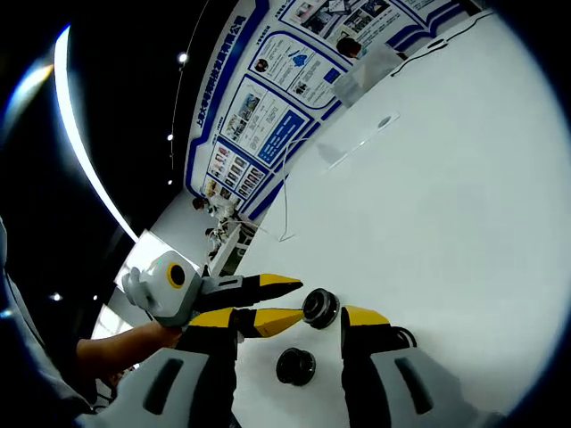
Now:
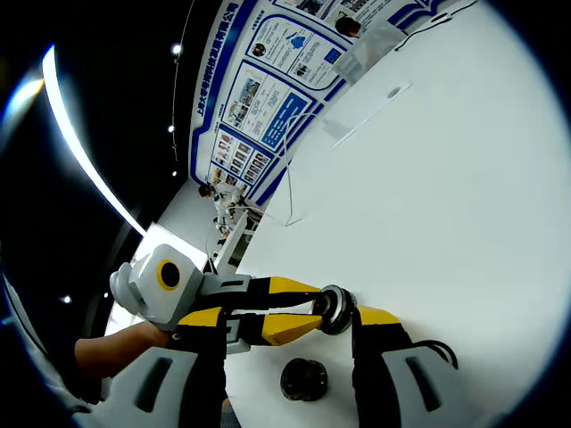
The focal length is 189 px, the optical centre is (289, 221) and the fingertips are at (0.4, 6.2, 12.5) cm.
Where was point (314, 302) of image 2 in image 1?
[305, 302]
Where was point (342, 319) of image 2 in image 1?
[326, 314]
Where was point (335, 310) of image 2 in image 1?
[322, 308]
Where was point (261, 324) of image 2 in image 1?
[253, 317]
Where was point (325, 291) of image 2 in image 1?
[314, 293]
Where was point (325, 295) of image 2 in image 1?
[314, 296]
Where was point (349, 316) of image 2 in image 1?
[333, 313]
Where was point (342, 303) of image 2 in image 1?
[327, 303]
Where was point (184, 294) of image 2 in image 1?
[187, 293]
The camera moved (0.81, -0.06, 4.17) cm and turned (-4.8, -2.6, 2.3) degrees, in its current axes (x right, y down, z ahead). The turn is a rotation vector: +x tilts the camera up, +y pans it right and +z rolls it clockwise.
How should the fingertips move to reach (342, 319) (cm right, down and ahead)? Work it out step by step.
Same point in image 1: (326, 314)
Lens distortion: large, but it has little effect on this depth
Corrected for the turn = (326, 314) rotated by (4.8, 2.6, -2.3) degrees = (337, 294)
Shift in y = 294 - 319 = -25 px
Pixels from centre = 294 - 221 = 73 px
Depth = (focal length * move down - pixels from centre * move ahead) / shift = (189 * (-0.06) - 73 * 4.17) / (-25) = (-11.34 - 304.41) / (-25) = -315.75 / (-25) = 12.6 cm
Right of the camera ~ 4.0 cm
Down from the camera ~ 7.5 cm
Offset = (right, down, depth) - fingertips = (4.0, 7.5, 12.6) - (0.4, 6.2, 12.5) = (3.6, 1.3, 0.1) cm
Between the fingers? maybe
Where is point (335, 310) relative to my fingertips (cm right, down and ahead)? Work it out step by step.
Same point in image 1: (322, 308)
Lens distortion: small
Corrected for the turn = (322, 308) rotated by (4.8, 2.6, -2.3) degrees = (333, 289)
Shift in y = 289 - 310 = -21 px
Pixels from centre = 289 - 221 = 68 px
Depth = (focal length * move down - pixels from centre * move ahead) / shift = (189 * (-0.06) - 68 * 4.17) / (-21) = (-11.34 - 283.56) / (-21) = -294.9 / (-21) = 14.0 cm
Right of the camera ~ 3.9 cm
Down from the camera ~ 7.4 cm
Offset = (right, down, depth) - fingertips = (3.9, 7.4, 14.0) - (0.4, 6.2, 12.5) = (3.5, 1.2, 1.5) cm
Between the fingers? maybe
